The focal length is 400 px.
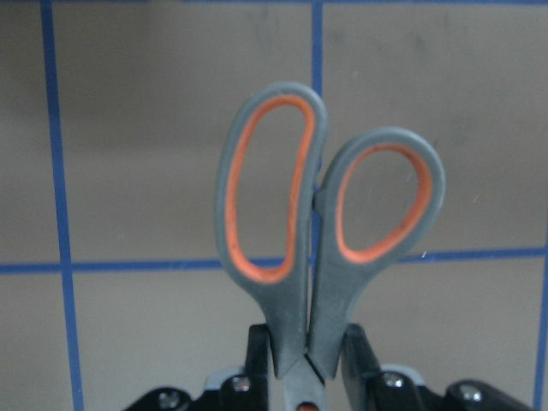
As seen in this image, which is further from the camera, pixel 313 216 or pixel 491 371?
pixel 491 371

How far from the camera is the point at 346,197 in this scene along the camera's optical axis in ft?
1.253

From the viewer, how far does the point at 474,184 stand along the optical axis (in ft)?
1.271

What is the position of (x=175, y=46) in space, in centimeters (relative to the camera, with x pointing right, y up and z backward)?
(-9.0, 14.4, -35.6)

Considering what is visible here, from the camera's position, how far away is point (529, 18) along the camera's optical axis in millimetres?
370

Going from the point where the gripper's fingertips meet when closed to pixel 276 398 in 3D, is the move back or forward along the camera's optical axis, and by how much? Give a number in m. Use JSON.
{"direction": "forward", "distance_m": 0.197}

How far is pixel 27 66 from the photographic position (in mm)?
351

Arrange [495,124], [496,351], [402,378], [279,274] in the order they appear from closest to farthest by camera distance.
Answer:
[402,378] → [279,274] → [495,124] → [496,351]

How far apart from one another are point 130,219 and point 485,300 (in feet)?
1.183

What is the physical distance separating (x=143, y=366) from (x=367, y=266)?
33.0 centimetres

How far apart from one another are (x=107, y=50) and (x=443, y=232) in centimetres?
35.7

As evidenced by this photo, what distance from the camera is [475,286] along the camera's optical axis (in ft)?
1.315

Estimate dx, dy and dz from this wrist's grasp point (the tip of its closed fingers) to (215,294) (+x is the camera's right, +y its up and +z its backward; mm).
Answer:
(-70, -27, -225)

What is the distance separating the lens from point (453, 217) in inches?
15.37

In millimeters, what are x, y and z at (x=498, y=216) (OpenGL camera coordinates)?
(221, -9, -393)

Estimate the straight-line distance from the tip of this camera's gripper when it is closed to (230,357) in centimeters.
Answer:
25.8

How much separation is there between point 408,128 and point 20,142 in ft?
1.173

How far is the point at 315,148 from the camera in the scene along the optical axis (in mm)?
138

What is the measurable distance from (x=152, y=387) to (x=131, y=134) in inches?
9.78

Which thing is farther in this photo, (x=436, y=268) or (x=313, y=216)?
(x=436, y=268)

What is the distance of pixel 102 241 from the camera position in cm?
37.3

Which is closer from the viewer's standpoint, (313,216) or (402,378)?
(402,378)

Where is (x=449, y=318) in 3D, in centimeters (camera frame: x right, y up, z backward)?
(17.8, -11.3, -40.4)

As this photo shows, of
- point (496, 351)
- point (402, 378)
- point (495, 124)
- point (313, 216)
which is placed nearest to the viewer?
point (402, 378)

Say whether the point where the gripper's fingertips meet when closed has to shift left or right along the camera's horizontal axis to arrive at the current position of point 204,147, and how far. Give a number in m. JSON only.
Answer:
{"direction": "left", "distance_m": 0.078}

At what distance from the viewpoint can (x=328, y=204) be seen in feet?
0.450

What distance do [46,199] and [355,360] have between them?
0.338 m
